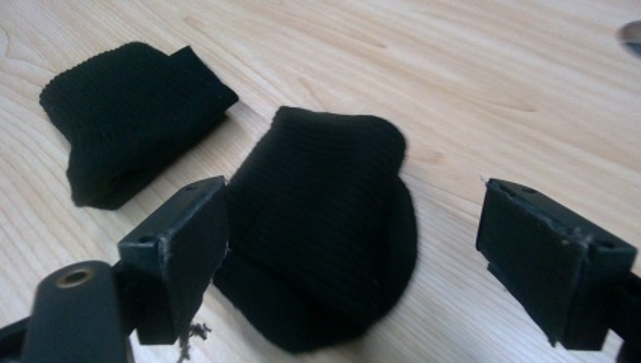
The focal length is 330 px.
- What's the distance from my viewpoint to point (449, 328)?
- Around 12.8 centimetres
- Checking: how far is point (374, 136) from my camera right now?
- Around 13.4 centimetres
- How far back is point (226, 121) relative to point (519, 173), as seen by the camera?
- Around 2.8 centimetres
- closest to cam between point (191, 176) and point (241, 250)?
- Point (241, 250)
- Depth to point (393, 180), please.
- Around 13.4 centimetres
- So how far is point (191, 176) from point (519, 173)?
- Around 16.7 centimetres
